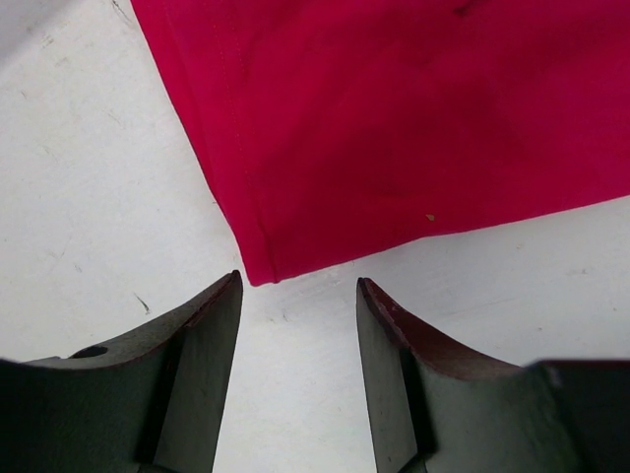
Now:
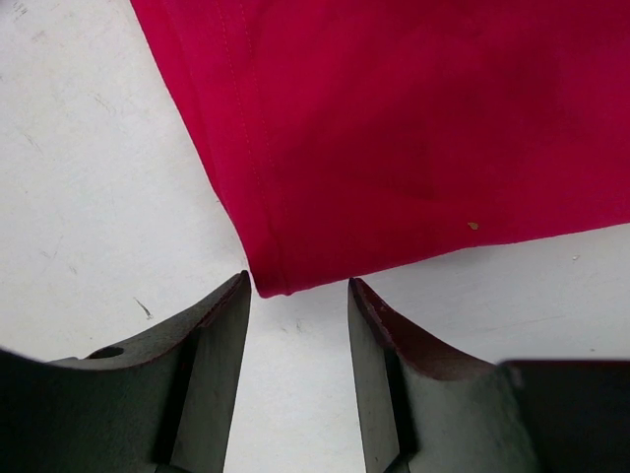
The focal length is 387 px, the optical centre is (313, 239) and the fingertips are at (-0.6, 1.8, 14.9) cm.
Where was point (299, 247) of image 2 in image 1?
[285, 239]
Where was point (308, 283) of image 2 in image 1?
[294, 272]
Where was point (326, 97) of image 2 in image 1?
[306, 112]
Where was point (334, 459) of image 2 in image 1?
[318, 447]
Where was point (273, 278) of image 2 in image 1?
[262, 268]
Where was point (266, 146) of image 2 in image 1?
[256, 153]
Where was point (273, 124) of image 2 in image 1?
[262, 135]
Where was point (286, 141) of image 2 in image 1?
[274, 149]
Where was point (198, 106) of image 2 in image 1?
[199, 121]
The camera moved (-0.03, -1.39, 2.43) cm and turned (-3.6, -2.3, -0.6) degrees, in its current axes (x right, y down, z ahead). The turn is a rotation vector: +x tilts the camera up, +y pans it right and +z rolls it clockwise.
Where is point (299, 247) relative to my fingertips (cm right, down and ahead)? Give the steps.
Same point in image 1: (285, 239)
Lens distortion: small
Corrected for the turn = (285, 239) rotated by (3.6, 2.3, 0.6) degrees = (301, 214)
Shift in y = 214 - 247 = -33 px
Pixels from centre = 214 - 239 = -25 px
Depth = (focal length × move down - pixels from centre × move ahead) / shift = (387 × (-1.39) - (-25) × 2.43) / (-33) = (-537.93 - (-60.75)) / (-33) = -477.18 / (-33) = 14.5 cm
Right of the camera = (x - centre x) × depth / focal length = (299 - 313) × 14.5 / 387 = -0.5 cm
Down from the camera = (y - centre y) × depth / focal length = (247 - 239) × 14.5 / 387 = 0.3 cm
From the fingertips = (right, down, depth) - fingertips = (-0.5, 0.3, 14.5) - (-0.6, 1.8, 14.9) = (0.1, -1.5, -0.4) cm
Between the fingers? maybe
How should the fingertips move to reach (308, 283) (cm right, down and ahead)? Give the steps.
Same point in image 1: (294, 272)
Lens distortion: small
Corrected for the turn = (294, 272) rotated by (3.6, 2.3, 0.6) degrees = (309, 247)
Shift in y = 247 - 283 = -36 px
Pixels from centre = 247 - 239 = 8 px
Depth = (focal length × move down - pixels from centre × move ahead) / shift = (387 × (-1.39) - 8 × 2.43) / (-36) = (-537.93 - 19.44) / (-36) = -557.37 / (-36) = 15.5 cm
Right of the camera = (x - centre x) × depth / focal length = (308 - 313) × 15.5 / 387 = -0.2 cm
Down from the camera = (y - centre y) × depth / focal length = (283 - 239) × 15.5 / 387 = 1.8 cm
From the fingertips = (right, down, depth) - fingertips = (-0.2, 1.8, 15.5) - (-0.6, 1.8, 14.9) = (0.4, 0.0, 0.6) cm
Between the fingers? yes
